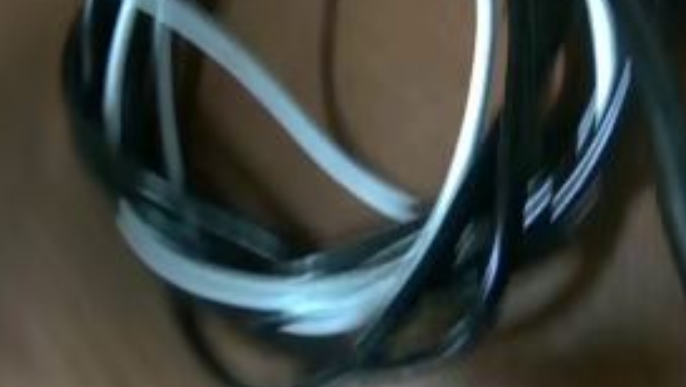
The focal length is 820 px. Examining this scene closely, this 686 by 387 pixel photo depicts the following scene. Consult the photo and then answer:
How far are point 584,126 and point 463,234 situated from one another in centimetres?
2.4

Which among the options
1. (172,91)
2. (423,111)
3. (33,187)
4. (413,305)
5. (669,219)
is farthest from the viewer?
(33,187)

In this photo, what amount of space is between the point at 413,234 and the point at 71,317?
0.09 metres

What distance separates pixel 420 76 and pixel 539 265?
0.135 ft

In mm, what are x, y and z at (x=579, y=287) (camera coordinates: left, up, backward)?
(-38, -15, -132)

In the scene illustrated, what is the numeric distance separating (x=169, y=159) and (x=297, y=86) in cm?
3.0

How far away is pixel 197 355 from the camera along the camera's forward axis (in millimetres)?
166

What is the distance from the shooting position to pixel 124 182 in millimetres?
162

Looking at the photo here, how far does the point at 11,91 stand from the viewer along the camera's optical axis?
207 mm

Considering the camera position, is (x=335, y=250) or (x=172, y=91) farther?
(x=172, y=91)

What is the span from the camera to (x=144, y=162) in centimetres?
16.9

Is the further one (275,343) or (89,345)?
(89,345)

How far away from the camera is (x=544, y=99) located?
12.3cm

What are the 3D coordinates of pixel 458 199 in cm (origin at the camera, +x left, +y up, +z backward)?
(-1.7, -0.1, -12.4)

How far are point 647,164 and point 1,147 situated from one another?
6.05 inches

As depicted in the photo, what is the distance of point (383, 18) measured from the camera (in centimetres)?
15.7

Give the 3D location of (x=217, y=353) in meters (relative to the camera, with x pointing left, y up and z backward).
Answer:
(0.025, -0.033, -0.164)

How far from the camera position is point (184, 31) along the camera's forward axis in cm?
16.5

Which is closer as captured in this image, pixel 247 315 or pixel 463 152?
pixel 463 152

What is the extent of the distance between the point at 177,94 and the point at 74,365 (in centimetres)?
6.6

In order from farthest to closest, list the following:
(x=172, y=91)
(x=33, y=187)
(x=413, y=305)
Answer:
(x=33, y=187)
(x=172, y=91)
(x=413, y=305)

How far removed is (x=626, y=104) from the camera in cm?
11.3

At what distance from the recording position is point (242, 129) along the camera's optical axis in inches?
6.68
